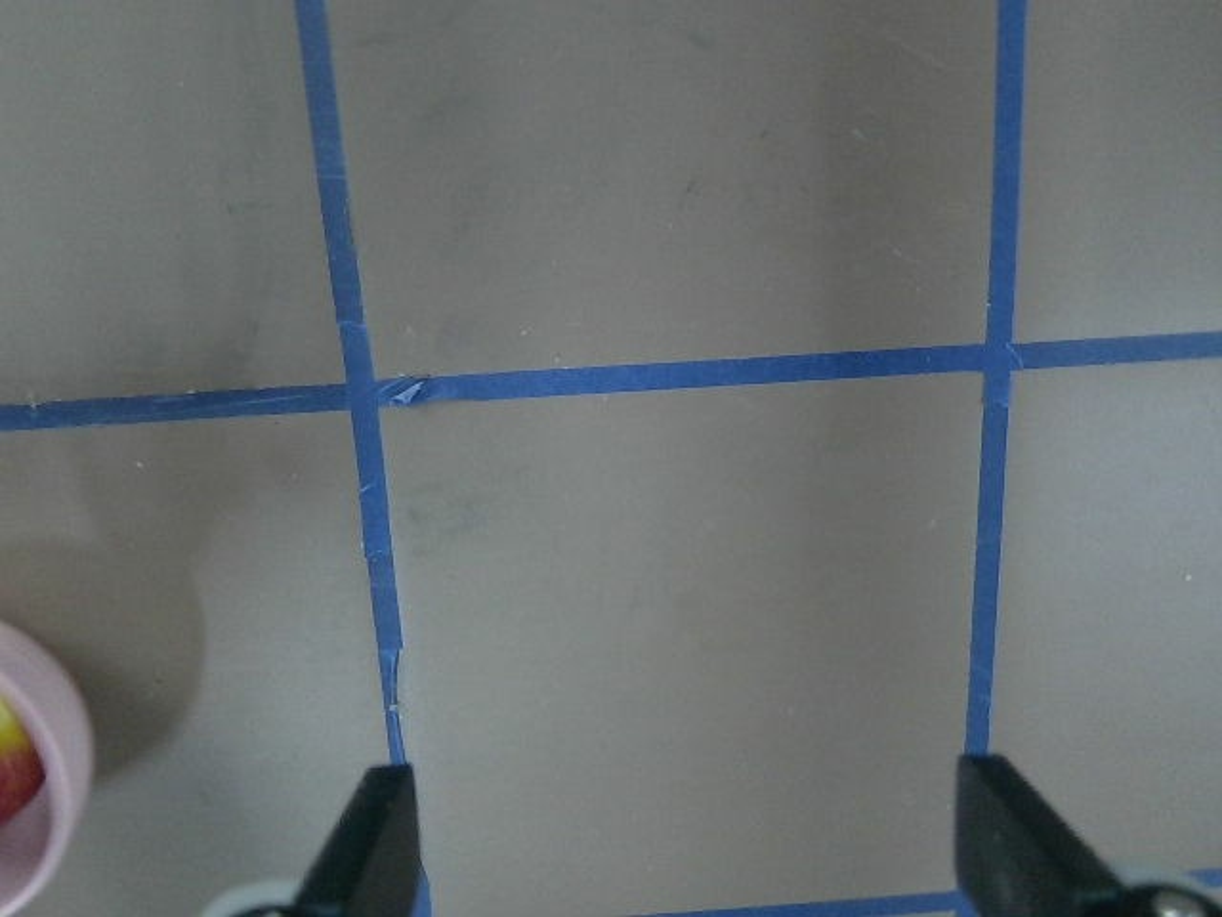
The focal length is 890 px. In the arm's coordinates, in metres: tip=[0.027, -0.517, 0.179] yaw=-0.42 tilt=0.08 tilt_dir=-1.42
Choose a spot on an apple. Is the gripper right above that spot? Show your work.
Apple: pixel (23, 774)
Spot straight below the gripper: (630, 534)
Error right in the picture ≈ -0.221 m
Error up in the picture ≈ -0.077 m
Picture right, in the arm's axes = (cos(yaw), sin(yaw)) = (cos(-0.42), sin(-0.42)) = (0.913, -0.408)
Picture up, in the arm's axes = (-sin(yaw), cos(yaw)) = (0.408, 0.913)
Move = error right * picture right + error up * picture up = -0.221 * (0.913, -0.408) + (-0.077) * (0.408, 0.913) = (-0.233, 0.020) m
Target = tip + move = (0.027, -0.517) + (-0.233, 0.020) = (-0.206, -0.497) m
Distance to move = sqrt((-0.233)^2 + 0.020^2) = 0.234 m
Lined up (within 0.02 m)? 0.234 >= 0.02, so no
